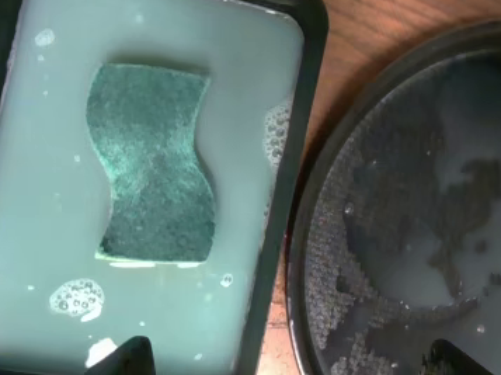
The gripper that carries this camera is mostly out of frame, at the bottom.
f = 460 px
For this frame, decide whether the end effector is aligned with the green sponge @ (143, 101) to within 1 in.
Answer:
Nope
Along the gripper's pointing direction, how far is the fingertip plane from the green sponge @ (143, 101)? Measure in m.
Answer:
0.199 m
